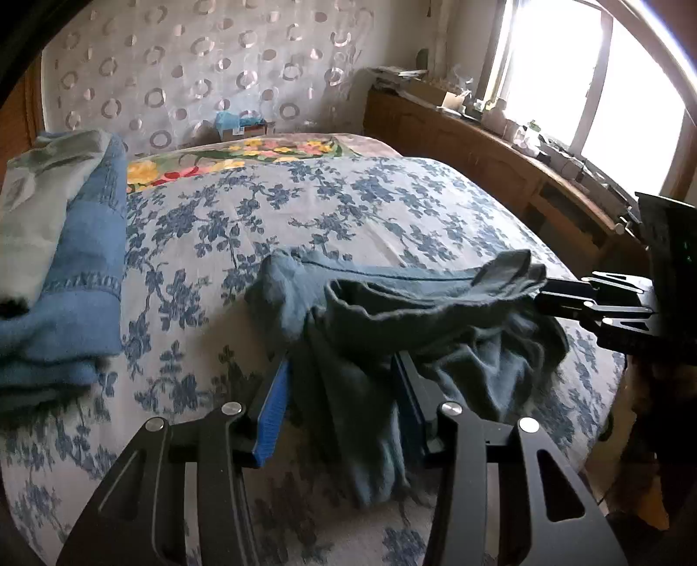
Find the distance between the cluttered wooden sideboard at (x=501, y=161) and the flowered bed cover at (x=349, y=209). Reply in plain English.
I'd say 50.6 inches.
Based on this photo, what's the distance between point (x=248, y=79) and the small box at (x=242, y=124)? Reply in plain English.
Around 13.4 inches, point to point.
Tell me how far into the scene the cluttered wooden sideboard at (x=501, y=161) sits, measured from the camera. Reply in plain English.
It's about 42.3 inches away.
